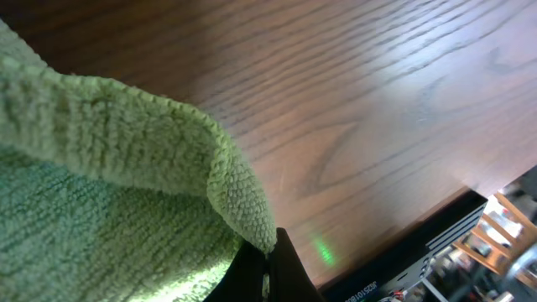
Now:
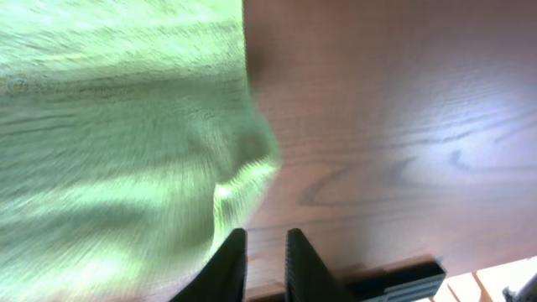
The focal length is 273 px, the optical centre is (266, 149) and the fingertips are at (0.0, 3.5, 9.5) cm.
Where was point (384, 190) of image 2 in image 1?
[410, 135]
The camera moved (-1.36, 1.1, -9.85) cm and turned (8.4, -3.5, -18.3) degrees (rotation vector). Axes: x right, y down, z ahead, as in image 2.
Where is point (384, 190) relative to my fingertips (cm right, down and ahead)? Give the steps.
Same point in image 1: (410, 135)
Lens distortion: small
Without the rotation = (410, 135) rotated by (-8.4, 3.5, 18.3) degrees = (425, 226)
Shift in x = 425 − 384 = 41 px
Pixels from centre = 425 − 266 = 159 px
Depth = (focal length × move right − pixels from centre × move ahead) ÷ shift = (273 × (-1.36) − 159 × (-9.85)) ÷ 41 = (-371.28 − (-1566.15)) ÷ 41 = 1194.87 ÷ 41 = 29.1 cm
Right of the camera = (x − centre x) × depth ÷ focal length = (384 − 266) × 29.1 ÷ 273 = 12.6 cm
Down from the camera = (y − centre y) × depth ÷ focal length = (190 − 149) × 29.1 ÷ 273 = 4.4 cm
Offset = (right, down, depth) − fingertips = (12.6, 4.4, 29.1) − (0.0, 3.5, 9.5) = (12.6, 0.9, 19.6) cm
Between the fingers? no
